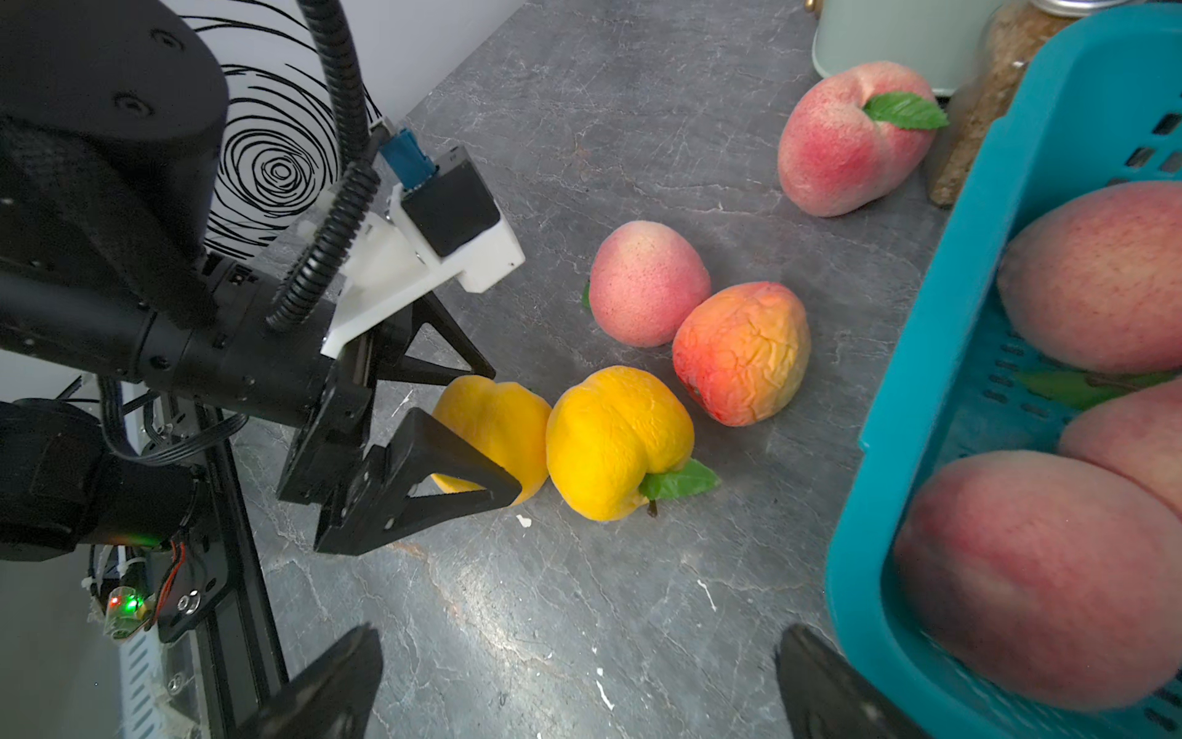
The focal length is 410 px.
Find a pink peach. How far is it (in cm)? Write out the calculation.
Location: (847, 157)
Edges: (828, 78), (883, 194)
Span in the image = √((883 − 828)² + (194 − 78)²) = 128 px
Physical span ≈ 7.0 cm
Distance from the camera = focal length × physical span ÷ span in the image = 410 × 7.0 ÷ 128 = 22.4 cm
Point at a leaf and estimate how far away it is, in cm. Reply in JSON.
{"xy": [908, 111], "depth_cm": 21.8}
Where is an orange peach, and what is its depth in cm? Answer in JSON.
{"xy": [740, 345], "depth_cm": 20.0}
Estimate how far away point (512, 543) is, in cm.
26.6
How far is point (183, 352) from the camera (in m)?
0.150
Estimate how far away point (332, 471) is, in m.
0.173
